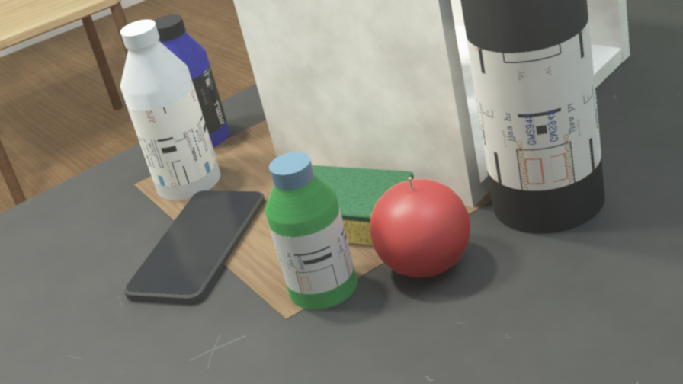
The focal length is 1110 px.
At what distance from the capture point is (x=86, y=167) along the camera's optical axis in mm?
2901

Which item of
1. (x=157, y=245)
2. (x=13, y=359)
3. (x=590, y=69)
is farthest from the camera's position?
(x=157, y=245)

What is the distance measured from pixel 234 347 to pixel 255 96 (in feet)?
1.302

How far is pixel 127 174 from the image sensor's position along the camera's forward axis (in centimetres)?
106.0

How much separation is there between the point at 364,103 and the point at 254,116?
22.4 centimetres

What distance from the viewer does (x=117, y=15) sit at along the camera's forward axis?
263.8 cm

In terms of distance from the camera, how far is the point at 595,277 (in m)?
0.791

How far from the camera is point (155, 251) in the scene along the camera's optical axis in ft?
3.022

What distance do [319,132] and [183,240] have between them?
152 millimetres

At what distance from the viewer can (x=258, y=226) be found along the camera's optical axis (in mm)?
936

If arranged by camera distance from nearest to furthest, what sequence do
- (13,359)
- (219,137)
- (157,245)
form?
(13,359)
(157,245)
(219,137)

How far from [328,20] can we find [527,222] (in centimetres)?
22.4

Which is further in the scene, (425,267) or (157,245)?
(157,245)

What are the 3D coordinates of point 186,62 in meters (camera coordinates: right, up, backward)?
(-0.143, 0.119, -1.022)

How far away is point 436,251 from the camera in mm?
793

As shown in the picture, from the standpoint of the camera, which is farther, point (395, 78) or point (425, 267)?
point (395, 78)

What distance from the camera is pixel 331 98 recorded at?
36.78 inches

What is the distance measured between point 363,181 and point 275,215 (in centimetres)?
13.4

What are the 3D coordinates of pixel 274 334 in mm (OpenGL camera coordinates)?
(-49, -105, -811)

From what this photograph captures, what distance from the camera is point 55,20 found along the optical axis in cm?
256.2

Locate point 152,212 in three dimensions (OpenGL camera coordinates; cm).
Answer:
(-16.9, -1.9, -99.1)

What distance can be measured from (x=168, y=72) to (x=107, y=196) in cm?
15.5

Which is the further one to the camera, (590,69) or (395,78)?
(395,78)
